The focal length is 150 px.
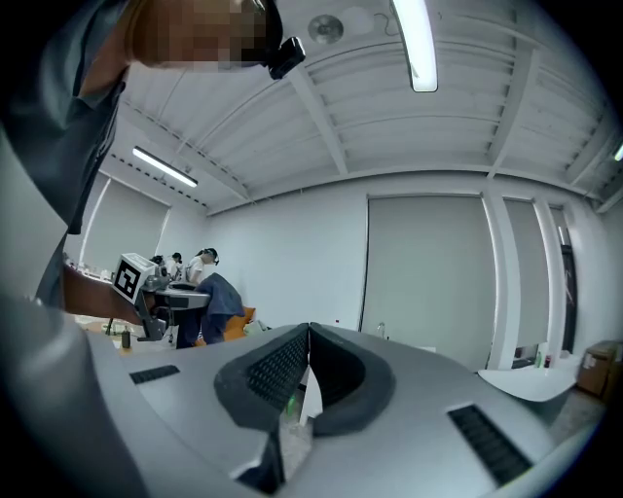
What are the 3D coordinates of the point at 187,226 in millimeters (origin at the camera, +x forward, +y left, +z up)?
(3064, 3132, 626)

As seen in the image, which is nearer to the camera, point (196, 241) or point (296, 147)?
point (296, 147)

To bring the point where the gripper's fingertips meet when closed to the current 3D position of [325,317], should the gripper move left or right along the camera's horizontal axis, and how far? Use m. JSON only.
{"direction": "right", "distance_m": 0.168}

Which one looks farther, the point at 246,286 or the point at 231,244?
the point at 231,244

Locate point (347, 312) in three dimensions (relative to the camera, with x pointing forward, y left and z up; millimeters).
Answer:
(1432, -375, -643)

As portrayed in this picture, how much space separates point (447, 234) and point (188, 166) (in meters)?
3.928

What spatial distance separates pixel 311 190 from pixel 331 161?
1.720 ft

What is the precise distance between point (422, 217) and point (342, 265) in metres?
1.122

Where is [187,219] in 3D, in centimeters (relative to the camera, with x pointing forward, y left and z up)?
(305.8, 314.4, 80.2)

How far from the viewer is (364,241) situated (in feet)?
5.137

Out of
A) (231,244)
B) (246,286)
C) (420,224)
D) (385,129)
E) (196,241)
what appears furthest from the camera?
(196,241)

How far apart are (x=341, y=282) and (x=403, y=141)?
67.60 inches

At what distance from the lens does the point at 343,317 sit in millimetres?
1433

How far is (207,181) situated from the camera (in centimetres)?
236.2

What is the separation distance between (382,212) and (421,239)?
574 mm

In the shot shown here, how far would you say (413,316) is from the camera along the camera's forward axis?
125.6 cm

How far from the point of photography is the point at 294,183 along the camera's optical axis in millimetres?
2082

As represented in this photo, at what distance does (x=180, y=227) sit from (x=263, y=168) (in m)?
2.744

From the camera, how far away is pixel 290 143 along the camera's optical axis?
1539 mm

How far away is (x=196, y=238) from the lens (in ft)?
10.731

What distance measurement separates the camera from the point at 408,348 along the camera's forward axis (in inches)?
2.60

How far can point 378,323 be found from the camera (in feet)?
4.602

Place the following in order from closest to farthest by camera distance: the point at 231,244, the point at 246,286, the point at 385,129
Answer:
1. the point at 385,129
2. the point at 246,286
3. the point at 231,244

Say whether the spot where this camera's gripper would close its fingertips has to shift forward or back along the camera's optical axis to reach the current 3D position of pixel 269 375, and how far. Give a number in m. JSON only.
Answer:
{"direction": "back", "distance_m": 0.048}

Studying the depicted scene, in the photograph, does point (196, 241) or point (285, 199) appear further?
point (196, 241)

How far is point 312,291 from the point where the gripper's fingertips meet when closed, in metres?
1.624

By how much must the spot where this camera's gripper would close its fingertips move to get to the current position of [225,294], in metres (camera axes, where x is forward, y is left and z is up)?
(0.153, 0.161, -0.033)
